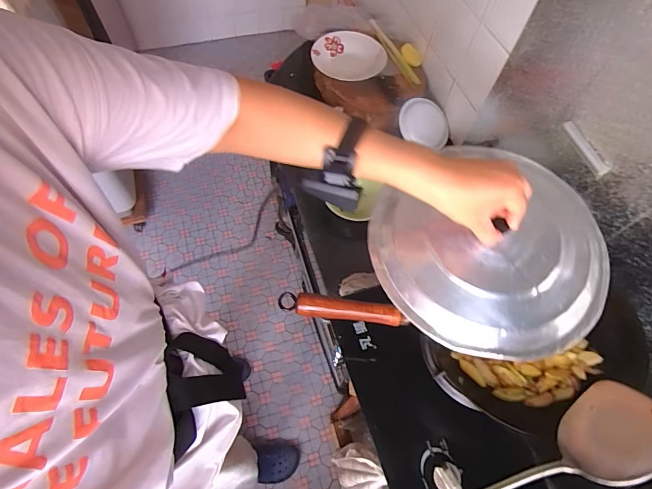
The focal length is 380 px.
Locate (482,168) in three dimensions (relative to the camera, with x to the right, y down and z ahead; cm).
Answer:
(16.6, -8.1, 40.0)

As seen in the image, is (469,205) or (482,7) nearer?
(469,205)

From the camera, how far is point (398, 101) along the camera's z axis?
0.96 meters

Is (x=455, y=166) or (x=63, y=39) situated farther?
(x=455, y=166)

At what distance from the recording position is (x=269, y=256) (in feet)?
5.32

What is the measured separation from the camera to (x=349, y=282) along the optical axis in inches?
30.24

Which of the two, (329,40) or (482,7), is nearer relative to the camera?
(482,7)

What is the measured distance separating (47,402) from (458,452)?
2.190 feet

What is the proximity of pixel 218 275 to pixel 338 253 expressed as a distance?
858mm

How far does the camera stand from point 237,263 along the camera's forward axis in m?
1.60

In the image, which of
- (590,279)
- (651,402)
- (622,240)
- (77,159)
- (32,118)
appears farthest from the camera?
(622,240)

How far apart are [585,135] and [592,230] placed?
0.761ft

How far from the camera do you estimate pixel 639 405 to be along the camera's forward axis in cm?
36.2

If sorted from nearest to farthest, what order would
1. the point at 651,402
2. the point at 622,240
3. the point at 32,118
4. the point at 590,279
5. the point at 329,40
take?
1. the point at 32,118
2. the point at 651,402
3. the point at 590,279
4. the point at 622,240
5. the point at 329,40

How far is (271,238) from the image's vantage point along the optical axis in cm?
165.3

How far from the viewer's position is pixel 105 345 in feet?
0.97

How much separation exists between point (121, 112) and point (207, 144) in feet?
0.32

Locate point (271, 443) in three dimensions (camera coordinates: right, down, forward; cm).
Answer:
(-18.6, 68.2, 128.6)

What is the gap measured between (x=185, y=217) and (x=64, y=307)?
1.52m

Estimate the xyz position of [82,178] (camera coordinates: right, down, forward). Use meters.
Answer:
(-0.187, -0.051, 0.288)

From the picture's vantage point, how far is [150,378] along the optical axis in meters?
0.38

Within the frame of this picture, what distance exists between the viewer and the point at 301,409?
1355 millimetres

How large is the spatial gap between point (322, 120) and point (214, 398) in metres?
0.33
